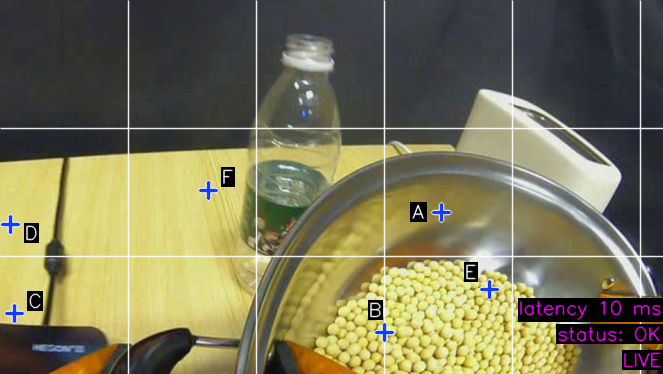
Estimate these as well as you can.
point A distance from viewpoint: 10 in.
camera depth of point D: 10 in.
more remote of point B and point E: Point E.
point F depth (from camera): 16 in.
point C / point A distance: 14 in.
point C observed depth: 8 in.
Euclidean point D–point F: 9 in.
